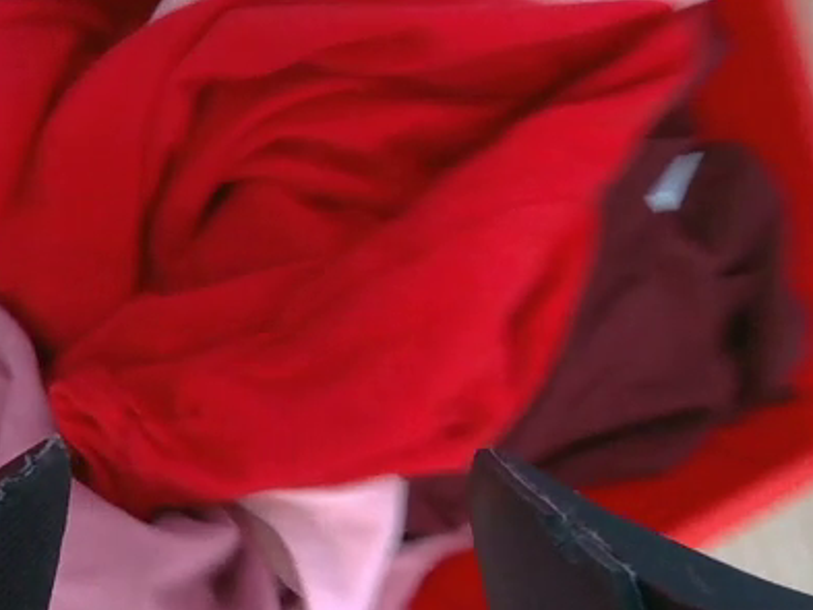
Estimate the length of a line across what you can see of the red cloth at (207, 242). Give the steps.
True span ~ 13.8 cm
Edges: (193, 7), (223, 498)
Apparent span = sqrt((223 - 193)**2 + (498 - 7)**2) = 492 px
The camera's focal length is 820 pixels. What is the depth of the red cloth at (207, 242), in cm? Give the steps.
Depth = focal length * true span / apparent span = 820 * 13.8 / 492 = 23.0 cm
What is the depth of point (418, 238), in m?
0.24
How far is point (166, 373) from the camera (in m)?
0.24
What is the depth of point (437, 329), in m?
0.24
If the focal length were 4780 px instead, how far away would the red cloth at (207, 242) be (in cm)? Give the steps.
Depth = focal length * true span / apparent span = 4780 * 13.8 / 492 = 134.1 cm
